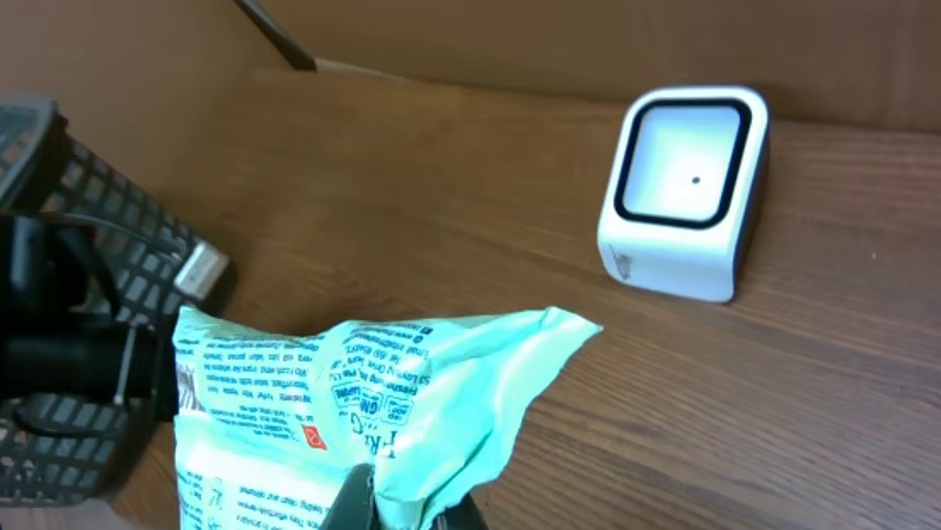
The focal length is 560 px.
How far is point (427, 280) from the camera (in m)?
0.54
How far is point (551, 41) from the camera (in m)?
0.49
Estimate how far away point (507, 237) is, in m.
0.51
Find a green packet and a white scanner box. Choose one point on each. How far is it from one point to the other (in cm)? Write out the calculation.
Green packet: pixel (396, 394), depth ~ 8.7 cm
White scanner box: pixel (679, 207), depth ~ 35.6 cm
Offset across the image ~ 19.3 cm
Depth offset = 35.6 - 8.7 = 26.9 cm
Total distance = sqrt(offset across the image**2 + depth offset**2) = sqrt(19.3**2 + 26.9**2) = 33.1 cm
